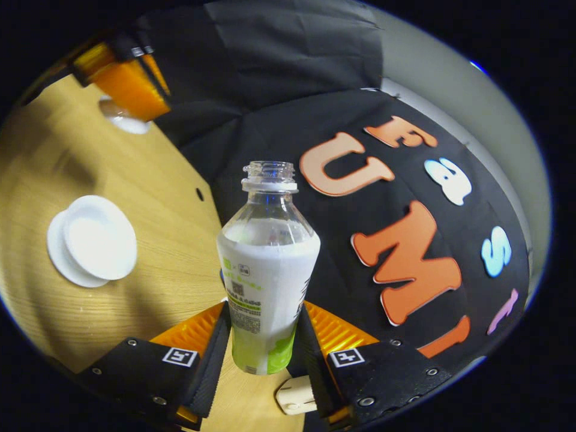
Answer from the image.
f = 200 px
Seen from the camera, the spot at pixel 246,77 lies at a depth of 62.5 centimeters.
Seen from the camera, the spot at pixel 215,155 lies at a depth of 64.3 centimeters.
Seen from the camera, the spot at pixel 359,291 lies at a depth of 41.4 centimeters.
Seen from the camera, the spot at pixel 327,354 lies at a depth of 6.4 centimeters.
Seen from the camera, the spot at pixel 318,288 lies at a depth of 44.3 centimeters.
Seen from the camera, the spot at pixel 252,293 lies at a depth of 8.4 centimeters.
